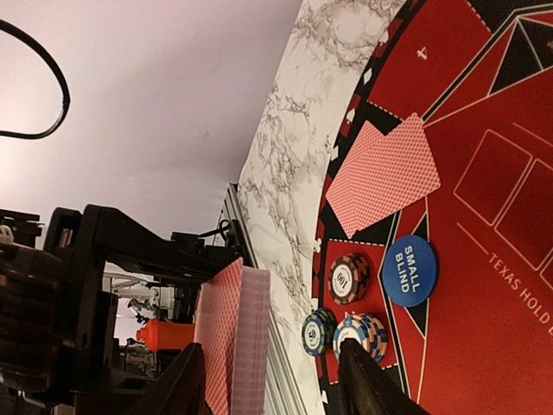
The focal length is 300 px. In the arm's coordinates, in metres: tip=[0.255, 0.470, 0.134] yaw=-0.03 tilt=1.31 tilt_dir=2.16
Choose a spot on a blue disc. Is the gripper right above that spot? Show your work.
Blue disc: pixel (409, 270)
Spot straight below the gripper: (459, 329)
Offset right in the picture ~ -0.028 m
Offset up in the picture ~ 0.045 m
Picture right, in the arm's axes = (cos(yaw), sin(yaw)) = (cos(-0.03), sin(-0.03)) = (1.000, -0.030)
Picture up, in the arm's axes = (-sin(yaw), cos(yaw)) = (0.030, 1.000)
Move = offset right * picture right + offset up * picture up = -0.028 * (1.000, -0.030) + 0.045 * (0.030, 1.000) = (-0.027, 0.046) m
Goal = tip + move = (0.255, 0.470) + (-0.027, 0.046) = (0.228, 0.516) m
Length of the move = sqrt((-0.027)**2 + 0.046**2) = 0.053 m
Lined up (within 0.02 m)? 0.053 >= 0.02, so no
